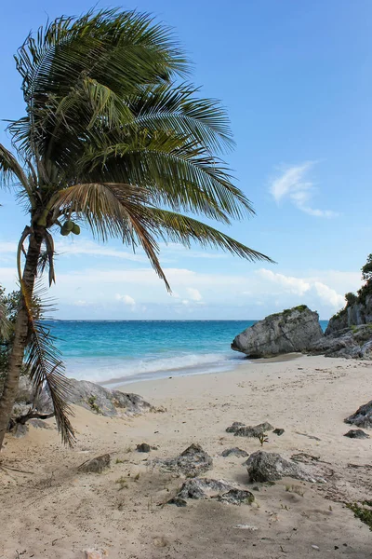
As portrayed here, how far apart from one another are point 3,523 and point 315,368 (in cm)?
1539

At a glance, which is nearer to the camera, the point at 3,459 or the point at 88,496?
the point at 88,496

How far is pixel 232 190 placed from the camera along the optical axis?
5766 millimetres

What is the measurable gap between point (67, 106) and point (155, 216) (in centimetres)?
195

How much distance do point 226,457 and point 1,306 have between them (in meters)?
3.87

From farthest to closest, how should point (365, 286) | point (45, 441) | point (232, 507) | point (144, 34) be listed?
point (365, 286), point (45, 441), point (144, 34), point (232, 507)

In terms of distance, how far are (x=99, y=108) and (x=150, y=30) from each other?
5.50ft

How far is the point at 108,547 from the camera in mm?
3799

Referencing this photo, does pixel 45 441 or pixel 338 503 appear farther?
pixel 45 441

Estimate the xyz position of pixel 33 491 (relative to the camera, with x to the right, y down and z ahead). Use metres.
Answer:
(-1.87, 2.60, 5.14)

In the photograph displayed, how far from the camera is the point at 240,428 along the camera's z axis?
794 centimetres

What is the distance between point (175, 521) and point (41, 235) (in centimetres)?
344

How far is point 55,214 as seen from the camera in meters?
4.88

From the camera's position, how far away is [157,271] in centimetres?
445

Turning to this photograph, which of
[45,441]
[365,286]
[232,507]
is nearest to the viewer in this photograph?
[232,507]

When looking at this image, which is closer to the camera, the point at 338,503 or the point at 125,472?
the point at 338,503

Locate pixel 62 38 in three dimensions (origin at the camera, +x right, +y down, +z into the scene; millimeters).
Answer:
(-1579, -3080, 5355)

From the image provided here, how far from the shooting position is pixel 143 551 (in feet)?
12.3

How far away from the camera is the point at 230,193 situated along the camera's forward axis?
229 inches

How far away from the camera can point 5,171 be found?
18.6ft

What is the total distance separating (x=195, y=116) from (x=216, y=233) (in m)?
1.95

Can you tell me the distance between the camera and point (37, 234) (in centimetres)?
491

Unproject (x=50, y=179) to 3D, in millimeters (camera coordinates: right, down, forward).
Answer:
(-1762, -1302, 5445)
